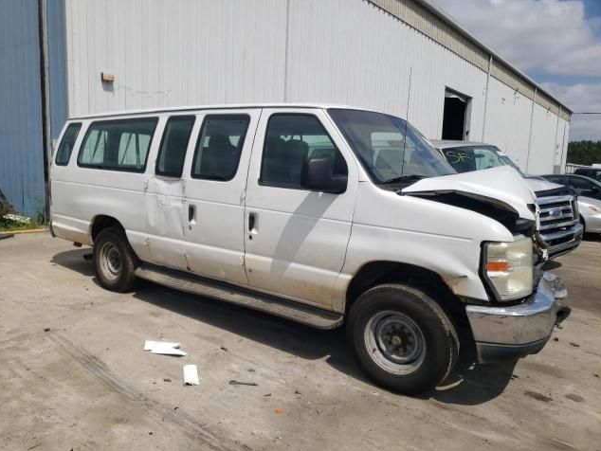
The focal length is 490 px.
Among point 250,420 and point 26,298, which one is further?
point 26,298

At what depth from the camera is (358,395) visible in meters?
3.70

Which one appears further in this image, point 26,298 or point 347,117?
point 26,298

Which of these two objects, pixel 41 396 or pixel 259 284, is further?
pixel 259 284

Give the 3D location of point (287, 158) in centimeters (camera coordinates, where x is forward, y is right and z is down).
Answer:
(429, -11, -58)

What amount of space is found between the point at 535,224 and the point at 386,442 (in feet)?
6.51

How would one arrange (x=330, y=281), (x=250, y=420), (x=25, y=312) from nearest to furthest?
1. (x=250, y=420)
2. (x=330, y=281)
3. (x=25, y=312)

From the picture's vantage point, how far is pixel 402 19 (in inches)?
679

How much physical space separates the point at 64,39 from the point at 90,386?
8.05 metres

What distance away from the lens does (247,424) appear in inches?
129

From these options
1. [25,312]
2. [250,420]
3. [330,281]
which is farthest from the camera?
[25,312]

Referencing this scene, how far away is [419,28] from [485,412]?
684 inches

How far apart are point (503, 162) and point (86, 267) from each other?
7.41 m

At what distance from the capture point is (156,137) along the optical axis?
5.31 meters

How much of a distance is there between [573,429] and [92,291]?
5.19 meters

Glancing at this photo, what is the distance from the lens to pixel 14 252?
26.4ft

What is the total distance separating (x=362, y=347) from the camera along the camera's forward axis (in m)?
3.84

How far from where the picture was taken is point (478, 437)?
3220mm

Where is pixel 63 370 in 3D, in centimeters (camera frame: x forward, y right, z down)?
(395, -189, 116)

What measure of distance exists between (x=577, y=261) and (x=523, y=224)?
6450mm

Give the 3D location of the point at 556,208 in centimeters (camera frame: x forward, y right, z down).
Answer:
(731, 379, -24)

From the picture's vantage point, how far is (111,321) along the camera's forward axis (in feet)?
16.6

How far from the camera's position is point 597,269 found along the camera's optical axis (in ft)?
27.6
